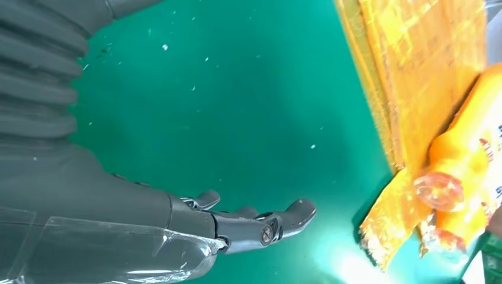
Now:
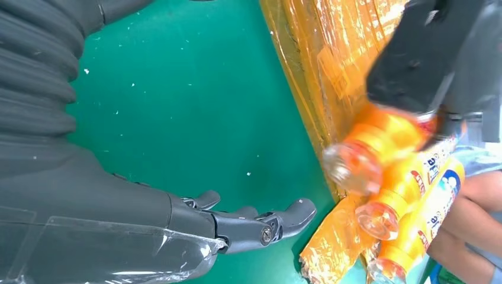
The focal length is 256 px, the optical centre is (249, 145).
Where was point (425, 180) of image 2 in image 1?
[494, 148]
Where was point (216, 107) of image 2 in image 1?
[283, 79]
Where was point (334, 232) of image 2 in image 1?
[392, 204]
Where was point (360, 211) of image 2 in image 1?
[420, 182]
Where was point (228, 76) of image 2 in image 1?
[293, 45]
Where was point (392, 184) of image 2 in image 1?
[458, 154]
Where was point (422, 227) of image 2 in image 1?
[486, 198]
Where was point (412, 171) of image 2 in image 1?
[480, 139]
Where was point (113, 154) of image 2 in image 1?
[192, 130]
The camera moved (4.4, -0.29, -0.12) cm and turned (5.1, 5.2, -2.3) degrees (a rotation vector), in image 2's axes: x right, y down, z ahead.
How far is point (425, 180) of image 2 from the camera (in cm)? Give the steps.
Same point in image 1: (494, 148)
Lens distortion: small
With the camera's turn undone = (494, 148) rotated by (-5.1, -5.2, 2.3) degrees = (454, 178)
Disparity in x = 454 - 425 = 29 px
Pixels from centre = 454 - 249 = 205 px
Depth = (focal length × move right - pixels from centre × move ahead) / disparity = (256 × 4.4 - 205 × (-0.12)) / 29 = (1126.4 - (-24.6)) / 29 = 1151 / 29 = 39.7 cm
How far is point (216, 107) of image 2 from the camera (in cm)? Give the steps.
Same point in image 1: (283, 79)
Lens distortion: small
With the camera's turn undone = (283, 79) rotated by (-5.1, -5.2, 2.3) degrees = (261, 104)
Disparity in x = 261 - 216 = 45 px
Pixels from centre = 261 - 249 = 12 px
Depth = (focal length × move right - pixels from centre × move ahead) / disparity = (256 × 4.4 - 12 × (-0.12)) / 45 = (1126.4 - (-1.44)) / 45 = 1127.84 / 45 = 25.1 cm
